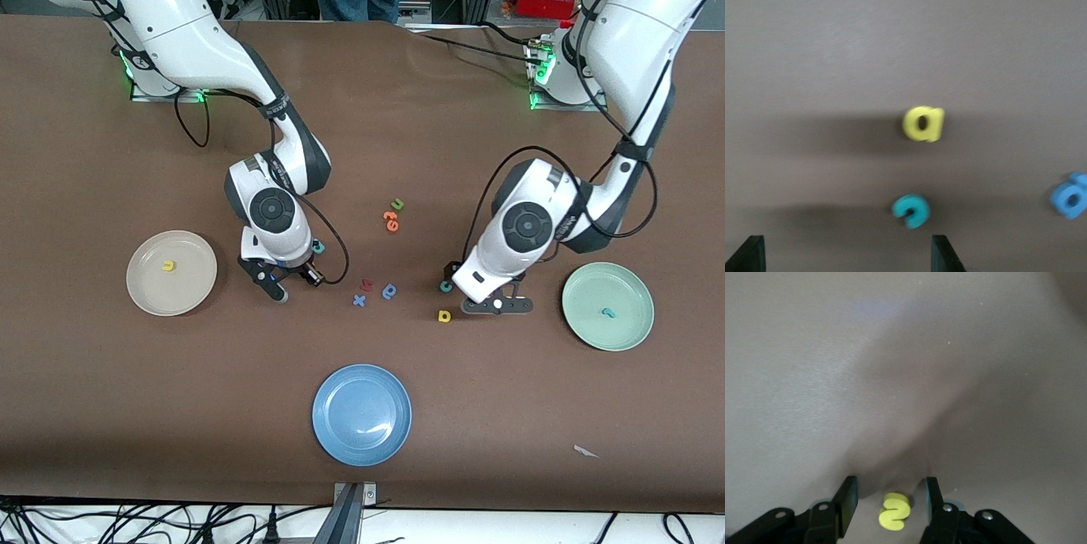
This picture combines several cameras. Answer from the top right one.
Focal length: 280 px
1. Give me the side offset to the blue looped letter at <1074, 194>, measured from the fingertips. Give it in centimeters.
That's 17.0 cm to the right.
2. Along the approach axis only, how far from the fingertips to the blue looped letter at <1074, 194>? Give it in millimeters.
Still 53 mm.
